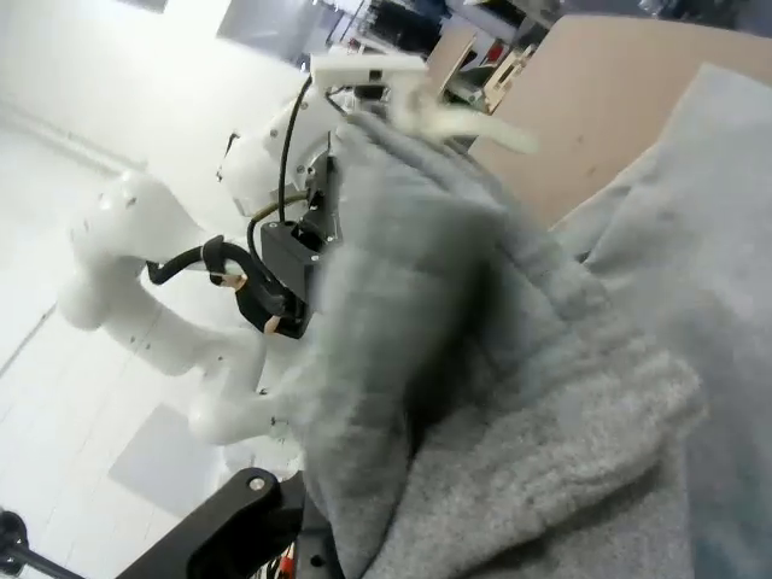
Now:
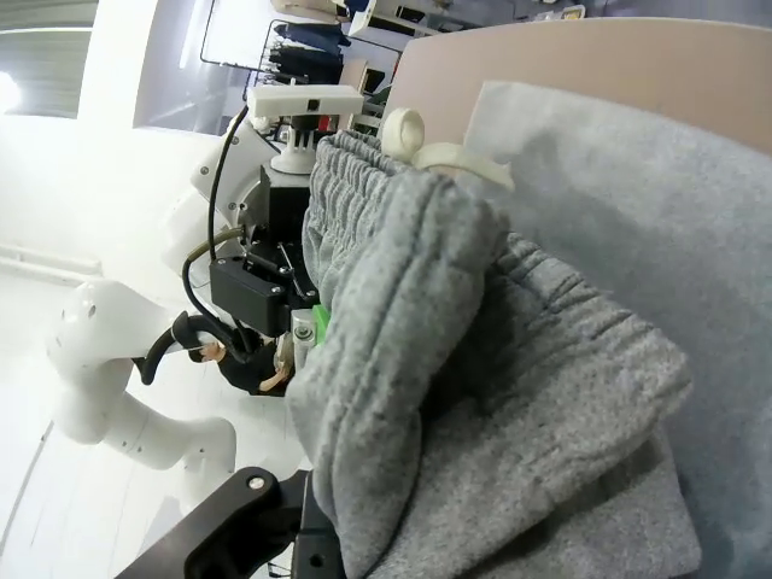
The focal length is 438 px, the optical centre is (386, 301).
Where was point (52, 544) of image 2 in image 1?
[23, 424]
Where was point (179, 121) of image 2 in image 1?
[261, 43]
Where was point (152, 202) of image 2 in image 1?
[215, 115]
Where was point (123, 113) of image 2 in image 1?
[209, 21]
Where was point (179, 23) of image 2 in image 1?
out of view
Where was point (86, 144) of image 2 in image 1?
[164, 42]
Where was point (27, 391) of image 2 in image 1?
[39, 267]
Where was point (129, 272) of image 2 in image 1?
[173, 177]
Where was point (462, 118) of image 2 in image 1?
[645, 92]
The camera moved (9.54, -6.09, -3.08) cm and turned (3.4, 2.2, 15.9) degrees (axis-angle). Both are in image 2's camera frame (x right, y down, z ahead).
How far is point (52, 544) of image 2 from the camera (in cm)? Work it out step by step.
Same point in image 1: (23, 424)
Lens distortion: too large to triangulate
Depth by eye ≈ 217.8 cm
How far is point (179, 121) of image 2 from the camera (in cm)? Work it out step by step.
Same point in image 1: (261, 43)
Lens distortion: too large to triangulate
Depth by eye ≈ 431.1 cm
